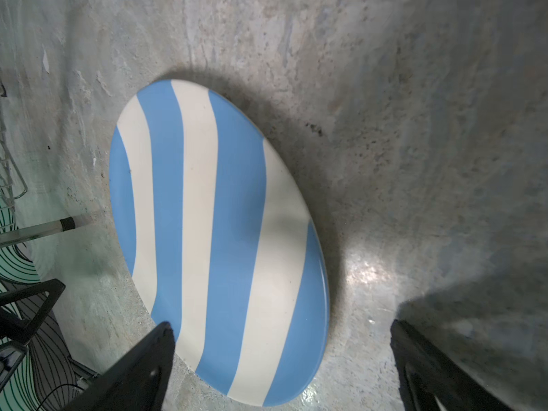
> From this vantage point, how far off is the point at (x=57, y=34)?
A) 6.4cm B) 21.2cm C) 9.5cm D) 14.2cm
B
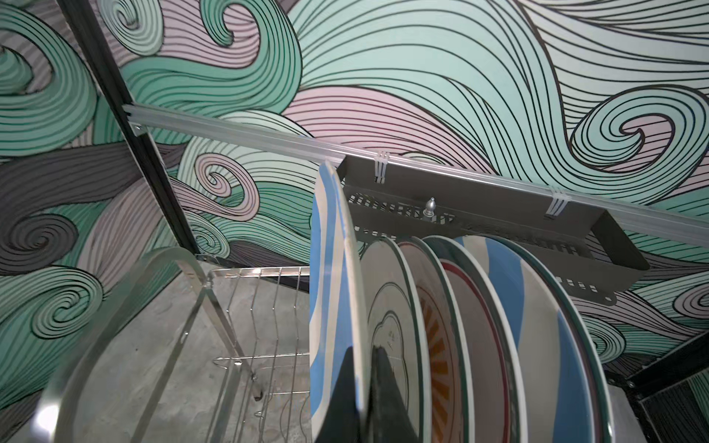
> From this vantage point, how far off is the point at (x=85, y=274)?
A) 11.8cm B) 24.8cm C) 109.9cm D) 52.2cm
D
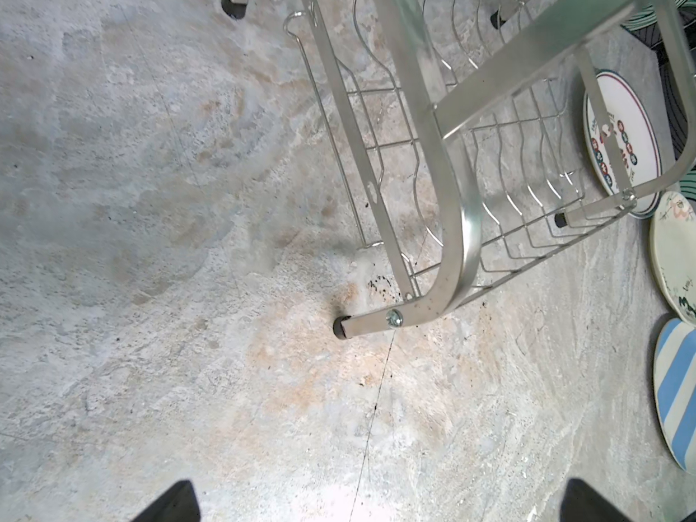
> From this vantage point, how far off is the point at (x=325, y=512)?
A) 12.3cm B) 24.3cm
B
